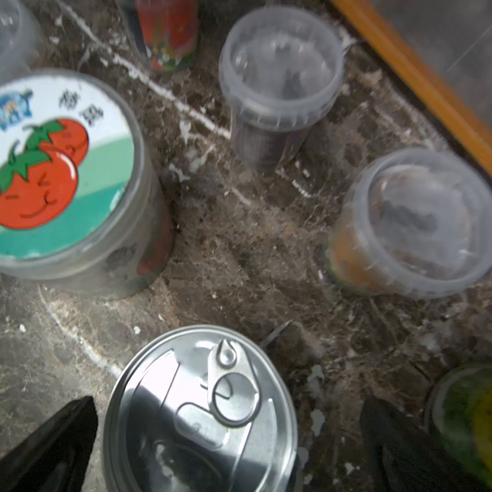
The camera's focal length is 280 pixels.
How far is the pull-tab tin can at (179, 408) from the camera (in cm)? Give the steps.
Real size ~ 7.3 cm
Endpoints: (107, 408), (293, 408)
Size in pixels = 293 - 107 = 186 px
Distance = focal length * real size / size in pixels = 280 * 7.3 / 186 = 11.0 cm
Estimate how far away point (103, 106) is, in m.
0.114
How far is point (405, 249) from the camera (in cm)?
13.1
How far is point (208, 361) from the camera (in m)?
0.113
